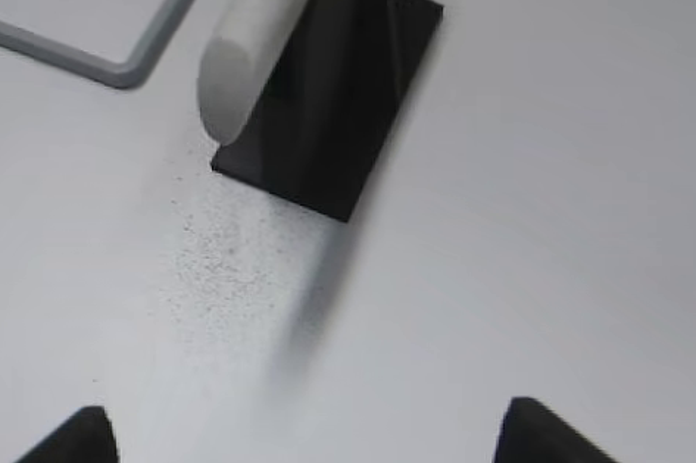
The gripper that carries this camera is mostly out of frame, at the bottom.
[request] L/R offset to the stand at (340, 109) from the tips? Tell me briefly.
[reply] About 20 mm to the right, I think.
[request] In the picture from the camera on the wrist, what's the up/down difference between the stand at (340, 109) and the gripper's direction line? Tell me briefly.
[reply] 12 mm up relative to the gripper axis.
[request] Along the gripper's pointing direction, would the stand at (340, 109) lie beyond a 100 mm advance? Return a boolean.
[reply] True
